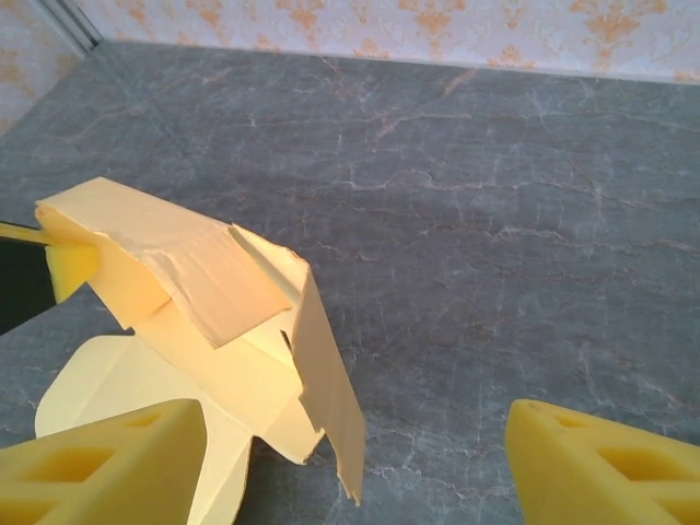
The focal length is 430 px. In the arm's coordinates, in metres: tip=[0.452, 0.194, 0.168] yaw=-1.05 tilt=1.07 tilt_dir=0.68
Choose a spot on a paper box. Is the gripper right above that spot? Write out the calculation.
Paper box: pixel (220, 303)
Where the gripper would land: (439, 488)
Offset right in the image ≈ -0.056 m
Offset up in the image ≈ 0.048 m
Image right, in the arm's axes = (cos(yaw), sin(yaw)) = (cos(-1.05), sin(-1.05)) = (0.498, -0.867)
Image up, in the arm's axes = (-sin(yaw), cos(yaw)) = (0.867, 0.498)
Move = offset right × image right + offset up × image up = -0.056 × (0.498, -0.867) + 0.048 × (0.867, 0.498) = (0.014, 0.072) m
Target = tip + move = (0.452, 0.194) + (0.014, 0.072) = (0.466, 0.266) m
Distance to move = √(0.014² + 0.072²) = 0.073 m
Lined up (within 0.02 m)? 0.073 ≥ 0.02, so no
